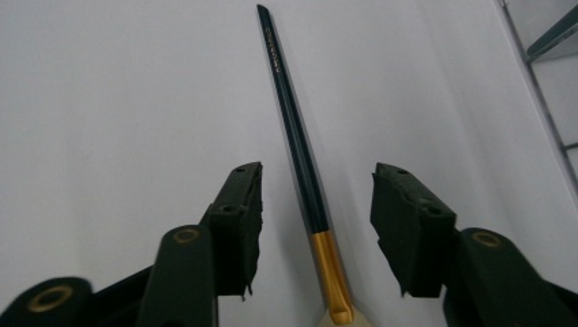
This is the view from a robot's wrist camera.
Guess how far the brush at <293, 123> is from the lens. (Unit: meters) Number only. 0.130
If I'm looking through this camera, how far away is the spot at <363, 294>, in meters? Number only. 0.118
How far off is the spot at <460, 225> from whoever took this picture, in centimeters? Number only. 12.3
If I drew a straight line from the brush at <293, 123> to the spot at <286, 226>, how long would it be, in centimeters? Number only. 4.5
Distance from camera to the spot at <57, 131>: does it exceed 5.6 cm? yes
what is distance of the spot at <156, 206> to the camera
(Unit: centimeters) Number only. 12.7
